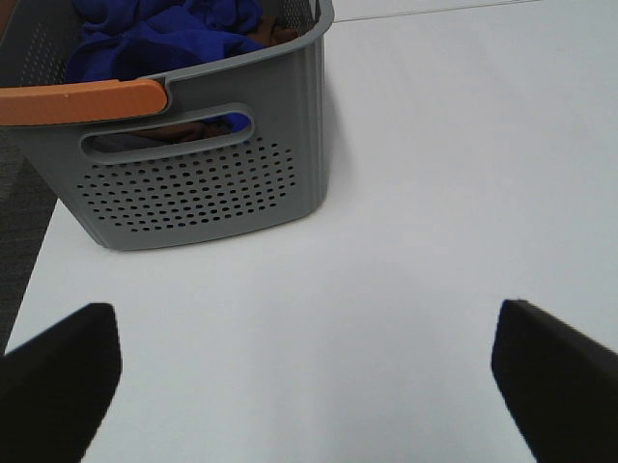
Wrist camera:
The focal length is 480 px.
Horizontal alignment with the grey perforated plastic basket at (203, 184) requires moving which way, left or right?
left
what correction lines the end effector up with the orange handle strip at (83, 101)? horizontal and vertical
5.4 inches left / 1.2 inches up
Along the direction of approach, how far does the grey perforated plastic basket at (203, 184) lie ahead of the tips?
10.6 inches
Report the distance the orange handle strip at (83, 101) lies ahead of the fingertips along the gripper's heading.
8.0 inches
